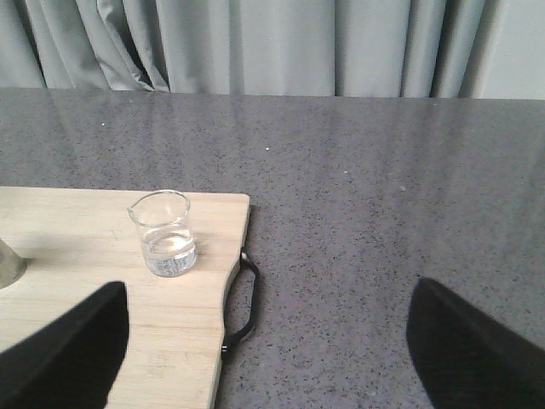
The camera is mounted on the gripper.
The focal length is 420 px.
the black handle at (232,340) offset from gripper (L/R): Left: 31 millimetres
approach-axis distance from the fingertips to the black handle at (232,340): 155 millimetres
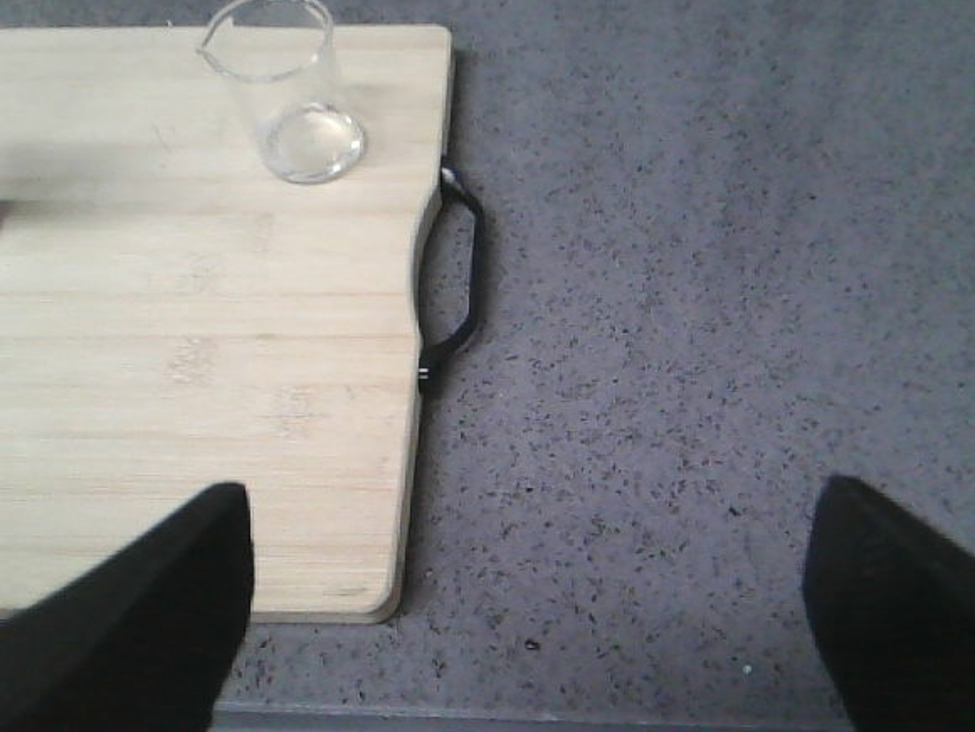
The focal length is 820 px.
the black handle at (434,355) offset from gripper (L/R): Left: 39 millimetres
approach-axis distance from the fingertips to the black handle at (434,355): 184 millimetres
